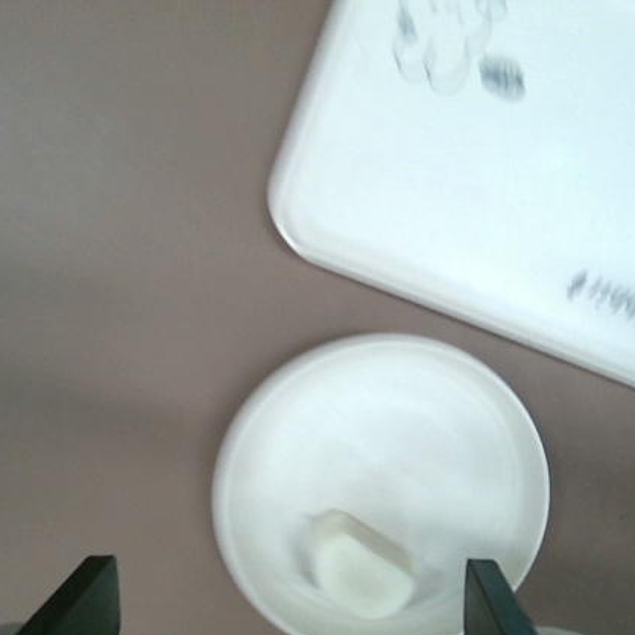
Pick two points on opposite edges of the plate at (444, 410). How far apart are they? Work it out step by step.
Real size ≈ 20.4 cm
Edges: (253, 604), (507, 384)
Size in the image = sqrt((507 - 253)^2 + (604 - 384)^2) = 336 px
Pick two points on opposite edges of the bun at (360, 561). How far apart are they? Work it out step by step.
Real size ≈ 4.9 cm
Edges: (333, 604), (379, 534)
Size in the image = sqrt((379 - 333)^2 + (604 - 534)^2) = 84 px
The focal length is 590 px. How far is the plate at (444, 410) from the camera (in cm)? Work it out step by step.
Depth = focal length * real size / size in the image = 590 * 20.4 / 336 = 35.8 cm
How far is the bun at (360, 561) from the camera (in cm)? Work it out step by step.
Depth = focal length * real size / size in the image = 590 * 4.9 / 84 = 34.4 cm
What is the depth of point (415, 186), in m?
0.340
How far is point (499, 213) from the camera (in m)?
0.346
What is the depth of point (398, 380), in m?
0.354
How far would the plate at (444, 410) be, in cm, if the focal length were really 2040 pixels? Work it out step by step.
Depth = focal length * real size / size in the image = 2040 * 20.4 / 336 = 123.9 cm
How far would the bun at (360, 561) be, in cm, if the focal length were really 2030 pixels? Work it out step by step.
Depth = focal length * real size / size in the image = 2030 * 4.9 / 84 = 118.4 cm
